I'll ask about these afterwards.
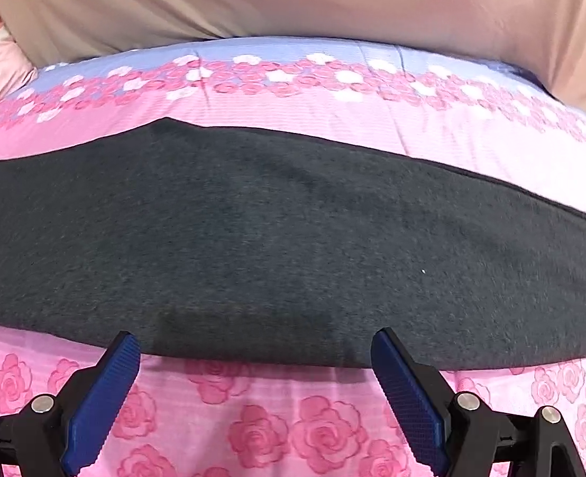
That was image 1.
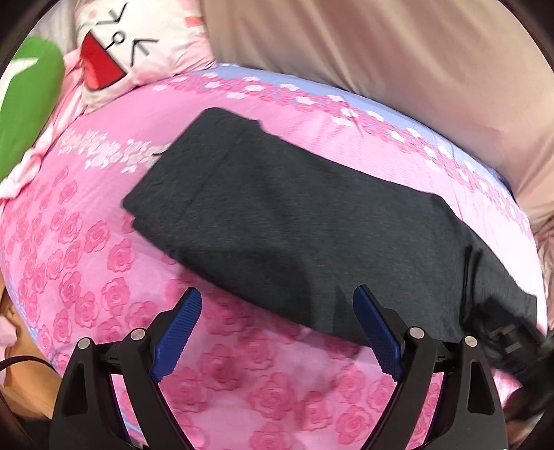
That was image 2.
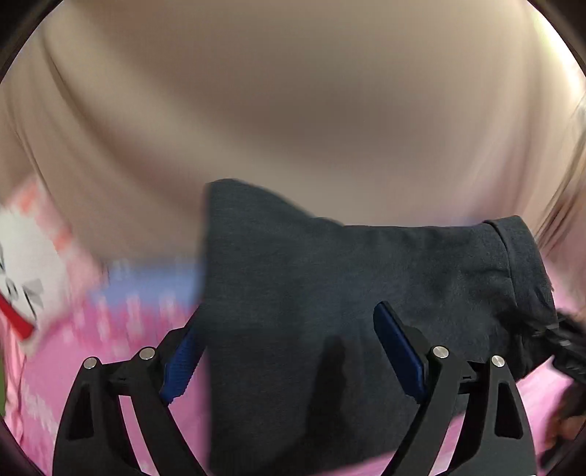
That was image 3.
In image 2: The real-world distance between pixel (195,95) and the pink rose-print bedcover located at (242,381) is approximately 43.2 centimeters.
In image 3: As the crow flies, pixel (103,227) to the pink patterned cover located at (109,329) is 21.1 centimeters.
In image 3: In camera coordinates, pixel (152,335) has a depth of 29.5 centimeters.
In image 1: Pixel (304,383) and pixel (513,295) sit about 16.0 centimeters from each other.
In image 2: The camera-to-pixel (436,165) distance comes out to 32.1 centimeters.
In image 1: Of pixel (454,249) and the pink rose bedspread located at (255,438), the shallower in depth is the pink rose bedspread located at (255,438).
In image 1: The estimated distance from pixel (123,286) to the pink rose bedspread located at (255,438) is 11.5 centimeters.
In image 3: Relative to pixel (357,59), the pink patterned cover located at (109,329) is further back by 11.6 centimeters.
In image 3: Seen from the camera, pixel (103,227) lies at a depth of 35.2 centimeters.
